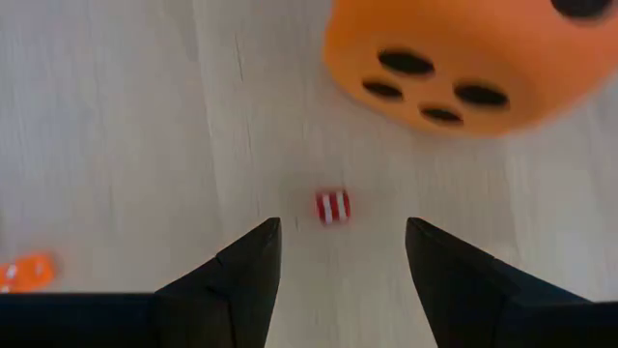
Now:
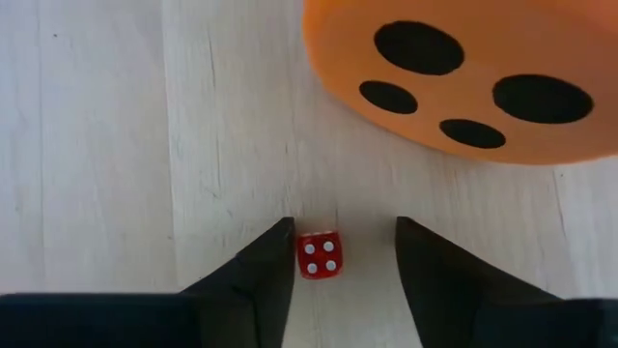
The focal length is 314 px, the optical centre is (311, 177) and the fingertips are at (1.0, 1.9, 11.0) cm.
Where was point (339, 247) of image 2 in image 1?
[347, 201]
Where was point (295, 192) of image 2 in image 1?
[310, 163]
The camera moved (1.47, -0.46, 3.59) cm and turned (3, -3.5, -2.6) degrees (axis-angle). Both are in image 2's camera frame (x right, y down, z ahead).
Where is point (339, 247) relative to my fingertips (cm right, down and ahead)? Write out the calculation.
Same point in image 1: (347, 201)
Lens distortion: small
Corrected for the turn = (347, 201) rotated by (-3, 3.5, 2.6) degrees = (365, 220)
Shift in y = 220 − 247 = -27 px
Pixels from centre = 220 − 177 = 43 px
Depth = (focal length × move down − pixels from centre × move ahead) / shift = (314 × (-0.46) − 43 × 3.59) / (-27) = (-144.44 − 154.37) / (-27) = -298.81 / (-27) = 11.1 cm
Right of the camera = (x − centre x) × depth / focal length = (339 − 311) × 11.1 / 314 = 1.0 cm
Down from the camera = (y − centre y) × depth / focal length = (247 − 177) × 11.1 / 314 = 2.5 cm
Offset = (right, down, depth) − fingertips = (1.0, 2.5, 11.1) − (1.0, 1.9, 11.0) = (0.0, 0.6, 0.1) cm
Between the fingers? yes
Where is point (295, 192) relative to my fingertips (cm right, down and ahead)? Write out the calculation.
Same point in image 1: (310, 163)
Lens distortion: small
Corrected for the turn = (310, 163) rotated by (-3, 3.5, 2.6) degrees = (329, 180)
Shift in x = 329 − 295 = 34 px
Pixels from centre = 329 − 311 = 18 px
Depth = (focal length × move right − pixels from centre × move ahead) / shift = (314 × 1.47 − 18 × 3.59) / 34 = (461.58 − 64.62) / 34 = 396.96 / 34 = 11.7 cm
Right of the camera = (x − centre x) × depth / focal length = (295 − 311) × 11.7 / 314 = -0.6 cm
Down from the camera = (y − centre y) × depth / focal length = (192 − 177) × 11.7 / 314 = 0.6 cm
Offset = (right, down, depth) − fingertips = (-0.6, 0.6, 11.7) − (1.0, 1.9, 11.0) = (-1.6, -1.3, 0.7) cm
Between the fingers? maybe
